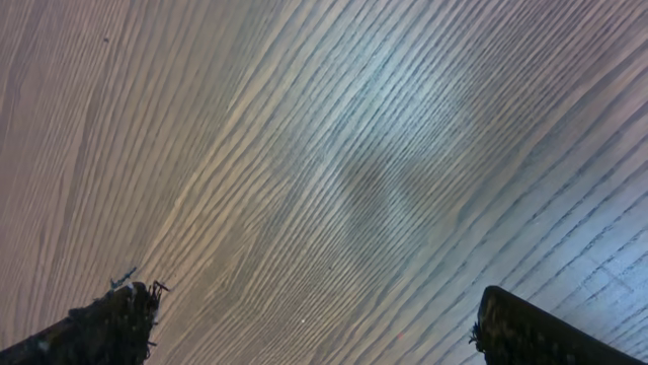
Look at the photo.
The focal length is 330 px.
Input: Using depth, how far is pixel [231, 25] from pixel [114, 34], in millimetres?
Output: approximately 112 mm
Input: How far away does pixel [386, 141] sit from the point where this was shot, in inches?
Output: approximately 8 in
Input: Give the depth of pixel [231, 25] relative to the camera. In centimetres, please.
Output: approximately 23 cm
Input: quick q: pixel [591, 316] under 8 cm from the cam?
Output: no
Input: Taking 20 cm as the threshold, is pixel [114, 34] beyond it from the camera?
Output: yes
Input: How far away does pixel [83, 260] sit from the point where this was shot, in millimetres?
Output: approximately 333 mm
